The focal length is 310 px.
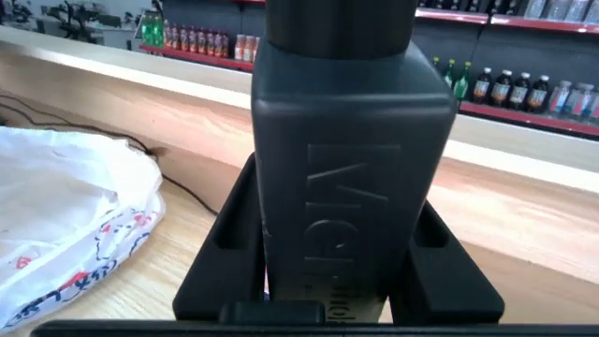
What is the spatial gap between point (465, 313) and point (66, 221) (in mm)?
487

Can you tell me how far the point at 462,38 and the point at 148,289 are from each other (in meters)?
1.95

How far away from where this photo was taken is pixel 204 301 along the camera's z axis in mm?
66

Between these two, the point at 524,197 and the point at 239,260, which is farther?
the point at 524,197

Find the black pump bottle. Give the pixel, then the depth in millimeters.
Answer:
(342, 178), 60 millimeters

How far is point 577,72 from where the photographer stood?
5.081 feet

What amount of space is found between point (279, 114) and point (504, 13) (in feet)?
6.49

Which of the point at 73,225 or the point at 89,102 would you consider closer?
the point at 73,225

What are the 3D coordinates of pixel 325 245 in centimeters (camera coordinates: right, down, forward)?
(0.7, 1.8, 7.4)

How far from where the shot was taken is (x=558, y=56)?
1560 millimetres

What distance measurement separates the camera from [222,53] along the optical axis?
2.10 metres

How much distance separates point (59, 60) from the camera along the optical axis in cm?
58.5

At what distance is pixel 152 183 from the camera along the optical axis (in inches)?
16.67

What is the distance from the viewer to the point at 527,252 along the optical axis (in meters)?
0.43

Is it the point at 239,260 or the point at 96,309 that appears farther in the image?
the point at 96,309

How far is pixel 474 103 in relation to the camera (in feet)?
5.22

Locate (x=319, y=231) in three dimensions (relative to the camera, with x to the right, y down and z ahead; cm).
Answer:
(0.5, 1.4, 7.1)

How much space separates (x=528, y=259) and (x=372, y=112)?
0.51m
